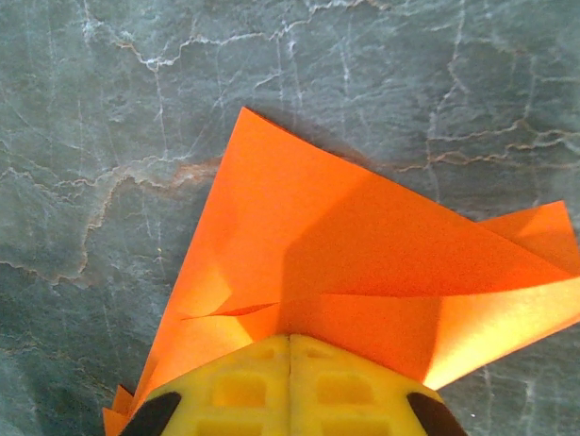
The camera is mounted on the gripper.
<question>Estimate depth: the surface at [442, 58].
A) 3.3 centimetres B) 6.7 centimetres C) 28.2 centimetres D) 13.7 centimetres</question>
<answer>B</answer>
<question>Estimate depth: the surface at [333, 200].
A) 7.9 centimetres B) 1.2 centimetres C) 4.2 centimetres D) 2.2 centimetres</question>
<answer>A</answer>
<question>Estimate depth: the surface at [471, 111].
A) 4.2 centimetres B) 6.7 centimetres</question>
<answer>B</answer>
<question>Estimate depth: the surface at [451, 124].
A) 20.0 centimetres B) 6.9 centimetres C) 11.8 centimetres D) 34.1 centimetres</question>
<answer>B</answer>
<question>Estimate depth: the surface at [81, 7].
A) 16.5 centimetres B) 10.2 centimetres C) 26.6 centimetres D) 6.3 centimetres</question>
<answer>B</answer>
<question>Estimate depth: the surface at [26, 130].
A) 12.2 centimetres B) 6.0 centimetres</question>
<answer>A</answer>
